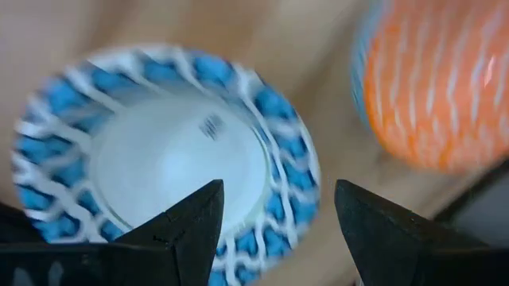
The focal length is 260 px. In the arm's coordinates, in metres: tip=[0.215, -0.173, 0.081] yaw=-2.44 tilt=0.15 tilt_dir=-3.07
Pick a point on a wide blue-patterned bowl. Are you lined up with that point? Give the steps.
Wide blue-patterned bowl: at (156, 119)
Going straight down, the gripper lands at: (260, 132)
Offset right in the image ≈ -0.070 m
Offset up in the image ≈ 0.005 m
Image right, in the arm's axes = (cos(yaw), sin(yaw)) = (cos(-2.44), sin(-2.44)) = (-0.764, -0.645)
Image up, in the arm's axes = (-sin(yaw), cos(yaw)) = (0.645, -0.764)
Move = offset right · image right + offset up · image up = -0.070 · (-0.764, -0.645) + 0.005 · (0.645, -0.764) = (0.057, 0.041) m
Target = tip + move = (0.215, -0.173) + (0.057, 0.041) = (0.272, -0.132) m
Distance to move = √(0.057² + 0.041²) = 0.070 m
Lined up (within 0.02 m)? 0.070 ≥ 0.02, so no
